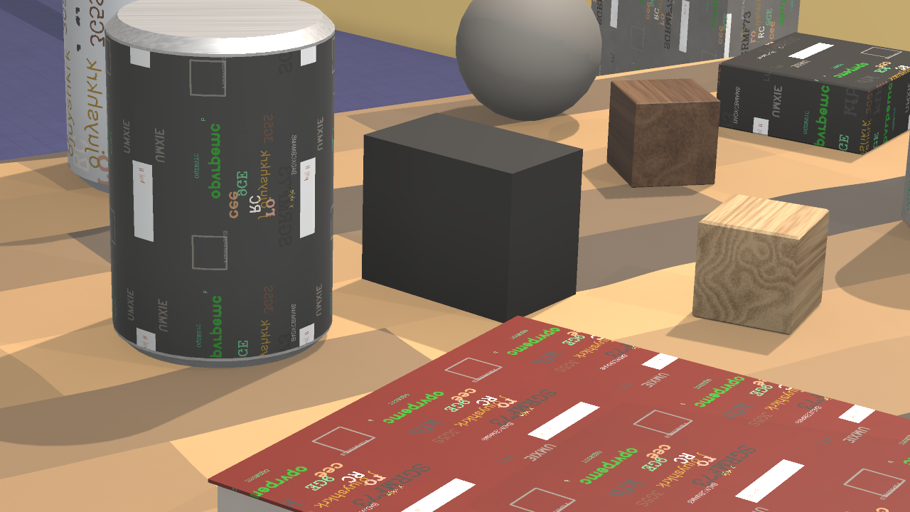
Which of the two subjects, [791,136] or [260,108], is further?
[791,136]

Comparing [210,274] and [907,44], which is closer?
[210,274]

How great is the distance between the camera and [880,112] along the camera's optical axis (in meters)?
0.96

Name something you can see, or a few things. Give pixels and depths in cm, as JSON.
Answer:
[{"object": "ball", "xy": [528, 55], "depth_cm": 94.9}, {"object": "block", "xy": [471, 215], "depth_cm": 74.3}]

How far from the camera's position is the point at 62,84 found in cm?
375.0

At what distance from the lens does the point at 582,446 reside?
0.59 metres

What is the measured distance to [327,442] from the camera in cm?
59.1

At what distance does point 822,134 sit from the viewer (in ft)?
3.15

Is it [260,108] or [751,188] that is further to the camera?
[751,188]

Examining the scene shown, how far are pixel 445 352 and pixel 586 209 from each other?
0.548 ft

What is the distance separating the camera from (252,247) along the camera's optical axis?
0.69m

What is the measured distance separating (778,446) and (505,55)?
388 millimetres

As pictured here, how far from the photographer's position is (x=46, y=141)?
11.245ft

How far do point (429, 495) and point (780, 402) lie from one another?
0.12 meters

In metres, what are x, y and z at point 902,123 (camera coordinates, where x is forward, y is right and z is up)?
(0.982, 0.204, 0.060)

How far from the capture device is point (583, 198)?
882 mm

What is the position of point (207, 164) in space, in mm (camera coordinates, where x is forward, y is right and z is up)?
(674, -77, 29)

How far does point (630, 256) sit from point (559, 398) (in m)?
0.20
